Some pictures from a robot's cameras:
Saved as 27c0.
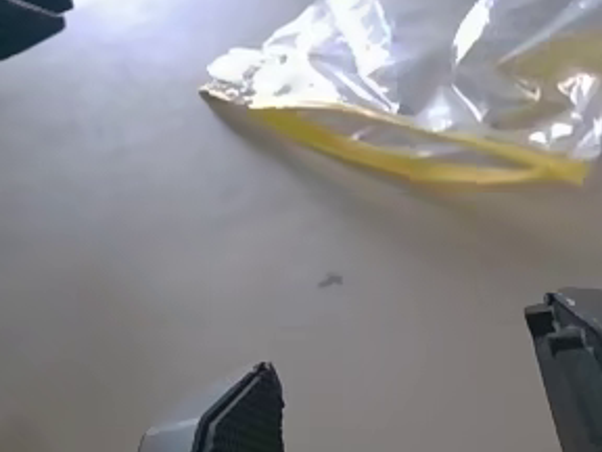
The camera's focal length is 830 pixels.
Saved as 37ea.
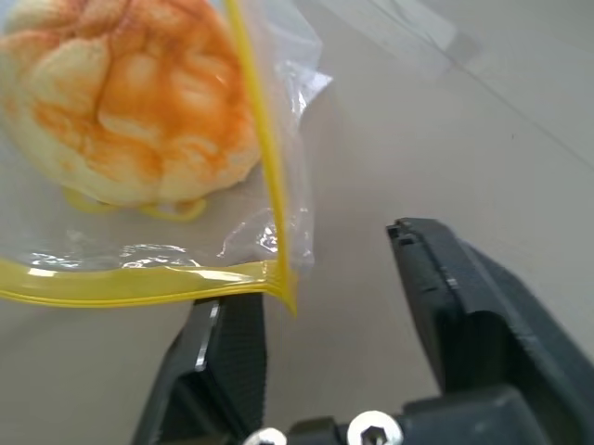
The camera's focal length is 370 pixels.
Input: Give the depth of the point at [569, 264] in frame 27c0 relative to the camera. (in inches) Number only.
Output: 10.1
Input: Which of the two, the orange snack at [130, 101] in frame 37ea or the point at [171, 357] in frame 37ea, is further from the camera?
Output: orange snack at [130, 101] in frame 37ea
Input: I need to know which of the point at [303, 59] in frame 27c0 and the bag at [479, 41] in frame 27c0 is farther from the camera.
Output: point at [303, 59] in frame 27c0
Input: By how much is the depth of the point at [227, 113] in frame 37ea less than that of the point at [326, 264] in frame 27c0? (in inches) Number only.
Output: 7.3
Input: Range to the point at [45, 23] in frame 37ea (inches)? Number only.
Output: 3.6
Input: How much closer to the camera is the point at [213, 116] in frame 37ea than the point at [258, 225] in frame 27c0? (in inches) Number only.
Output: 8.5
